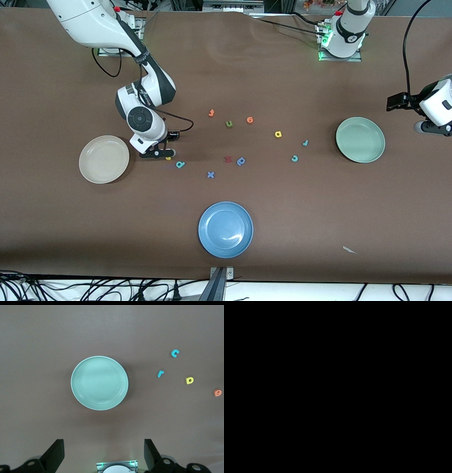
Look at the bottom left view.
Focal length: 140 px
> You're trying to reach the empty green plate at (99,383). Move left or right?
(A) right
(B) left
(B)
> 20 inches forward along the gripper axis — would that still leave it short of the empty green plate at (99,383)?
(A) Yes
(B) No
(B)
